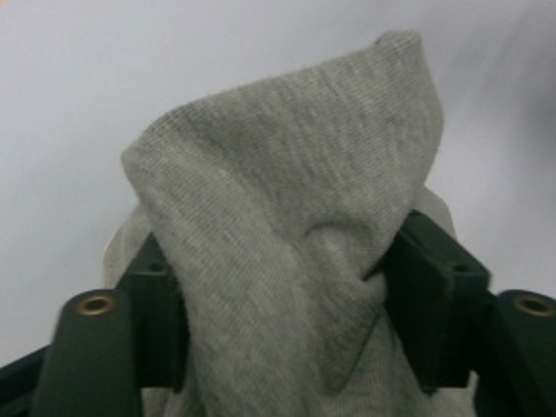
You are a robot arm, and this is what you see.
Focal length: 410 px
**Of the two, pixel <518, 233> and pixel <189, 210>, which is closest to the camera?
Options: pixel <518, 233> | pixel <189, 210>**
pixel <189, 210>

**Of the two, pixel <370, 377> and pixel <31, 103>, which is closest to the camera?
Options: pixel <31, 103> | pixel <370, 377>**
pixel <370, 377>

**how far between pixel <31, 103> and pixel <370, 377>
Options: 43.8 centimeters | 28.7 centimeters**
28.7 centimeters

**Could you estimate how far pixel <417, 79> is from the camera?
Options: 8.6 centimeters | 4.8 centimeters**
8.6 centimeters

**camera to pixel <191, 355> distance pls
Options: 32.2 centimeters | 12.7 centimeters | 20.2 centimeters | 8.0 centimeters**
8.0 centimeters

